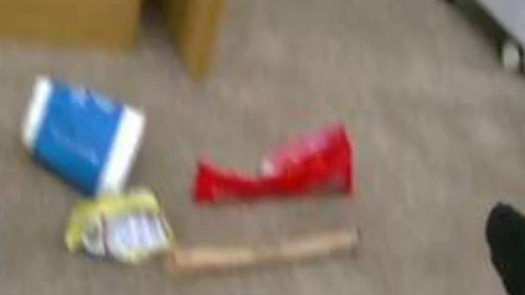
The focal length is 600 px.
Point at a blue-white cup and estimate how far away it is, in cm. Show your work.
Location: (82, 134)
Edge pixels: (24, 118), (132, 160)
Span in the image = sqrt((132 - 24)^2 + (160 - 118)^2) = 116 px
Physical span ≈ 12.7 cm
Distance = focal length * physical span / span in the image = 600 * 12.7 / 116 = 65.7 cm
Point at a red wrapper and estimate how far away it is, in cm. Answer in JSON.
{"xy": [314, 165], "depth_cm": 79.7}
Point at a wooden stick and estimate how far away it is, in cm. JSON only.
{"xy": [190, 260], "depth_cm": 68.0}
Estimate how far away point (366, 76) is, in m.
1.126
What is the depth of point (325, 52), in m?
1.132
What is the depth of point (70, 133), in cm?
65.9
